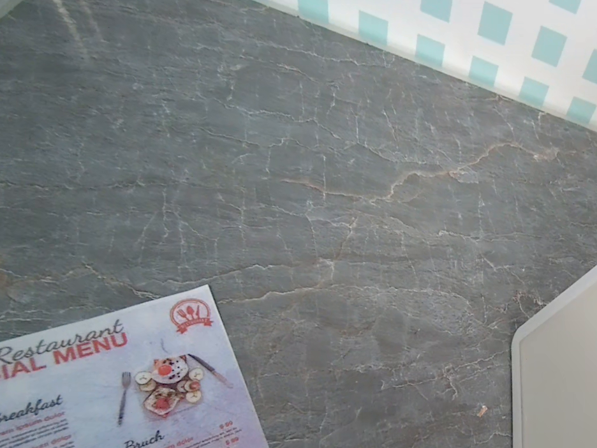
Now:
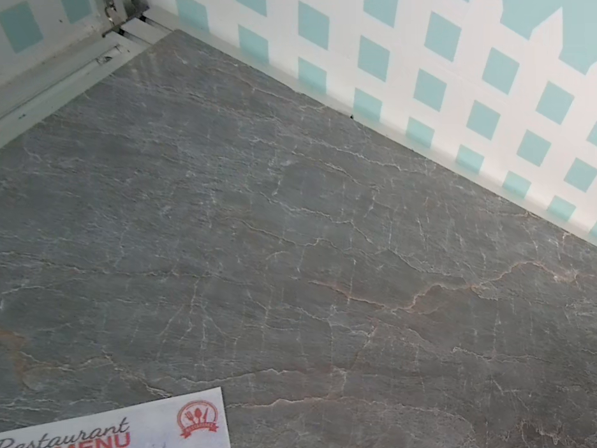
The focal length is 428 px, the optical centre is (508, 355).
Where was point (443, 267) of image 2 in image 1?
[417, 156]
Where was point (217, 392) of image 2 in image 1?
[205, 289]
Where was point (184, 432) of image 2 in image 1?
[180, 328]
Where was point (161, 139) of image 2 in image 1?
[100, 54]
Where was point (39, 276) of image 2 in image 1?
[2, 197]
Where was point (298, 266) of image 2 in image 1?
[267, 166]
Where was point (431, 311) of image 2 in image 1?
[411, 199]
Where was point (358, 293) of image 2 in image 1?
[332, 188]
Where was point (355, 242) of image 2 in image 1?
[322, 139]
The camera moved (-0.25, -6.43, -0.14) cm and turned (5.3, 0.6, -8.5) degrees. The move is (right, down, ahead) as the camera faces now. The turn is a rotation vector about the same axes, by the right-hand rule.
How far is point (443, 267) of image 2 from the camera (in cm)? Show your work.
In image 1: (417, 156)
Lens distortion: small, but non-square pixels can throw off triangulation
Estimated depth: about 39.4 cm
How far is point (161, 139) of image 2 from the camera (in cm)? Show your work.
In image 1: (100, 54)
Lens distortion: small, but non-square pixels can throw off triangulation
Estimated depth: about 34.1 cm
